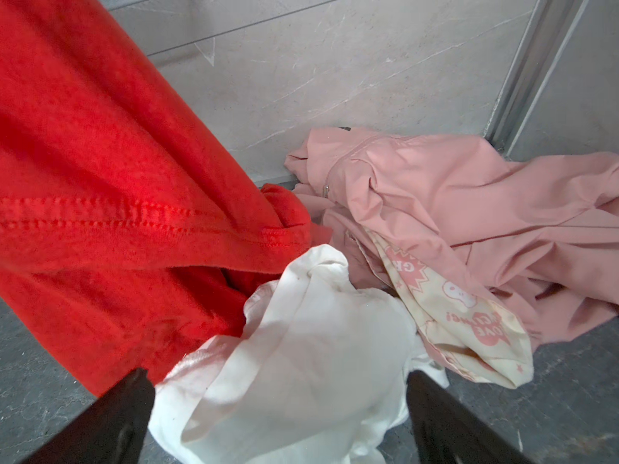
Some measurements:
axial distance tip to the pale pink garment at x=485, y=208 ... 18 centimeters
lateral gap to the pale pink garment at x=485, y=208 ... right 21 centimeters
